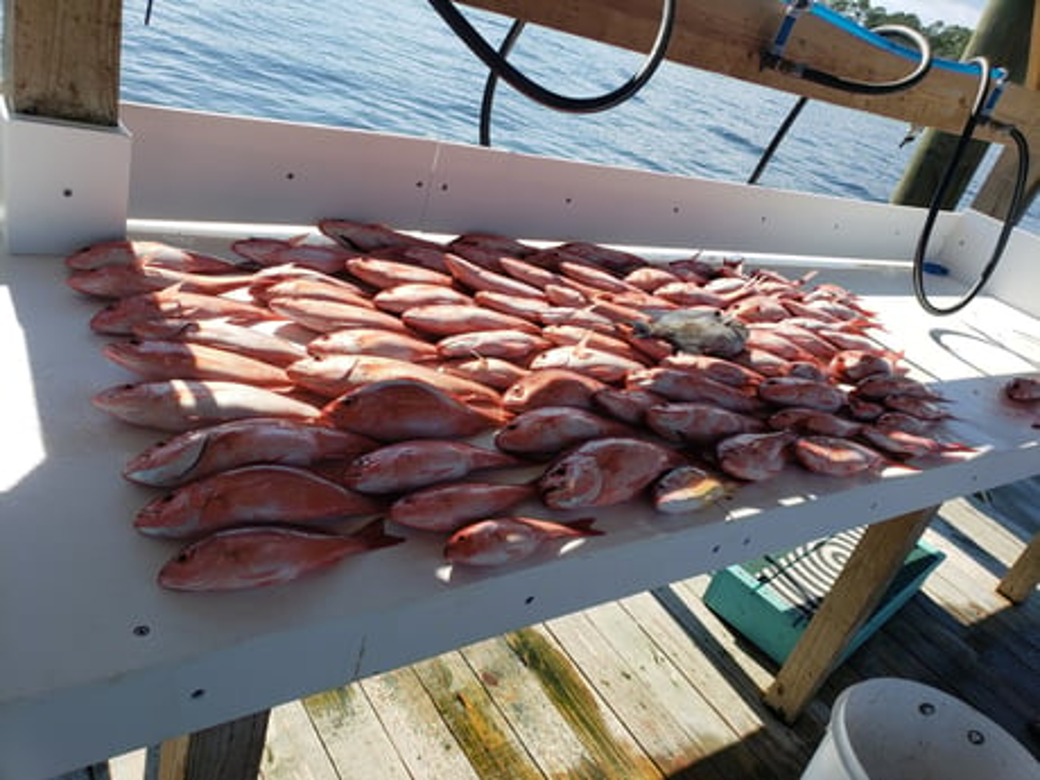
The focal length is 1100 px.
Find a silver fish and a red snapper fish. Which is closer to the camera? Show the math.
Silver fish: pixel (697, 331), depth ≈ 207.1 cm
Red snapper fish: pixel (240, 451), depth ≈ 145.5 cm
Compare the depths: 145.5 < 207.1
Closer to the camera: red snapper fish
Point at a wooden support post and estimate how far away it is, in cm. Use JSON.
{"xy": [844, 611], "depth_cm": 248.1}
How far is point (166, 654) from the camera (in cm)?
127.2
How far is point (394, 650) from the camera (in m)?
1.414
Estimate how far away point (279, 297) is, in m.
1.759
